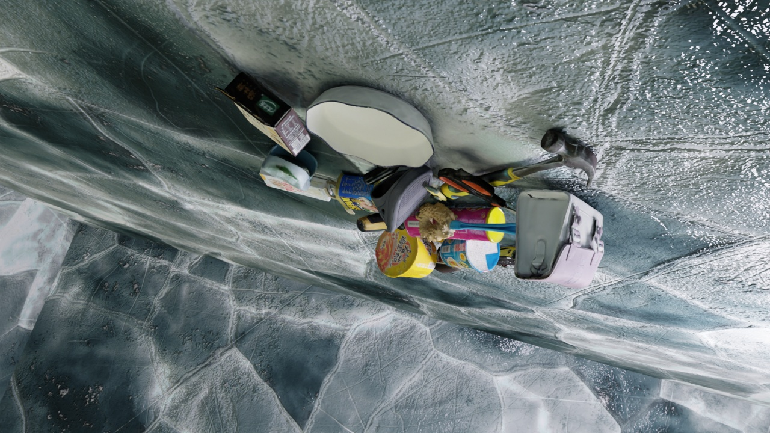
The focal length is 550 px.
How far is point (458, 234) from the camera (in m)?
1.12
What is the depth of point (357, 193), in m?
1.13
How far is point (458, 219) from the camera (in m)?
1.05
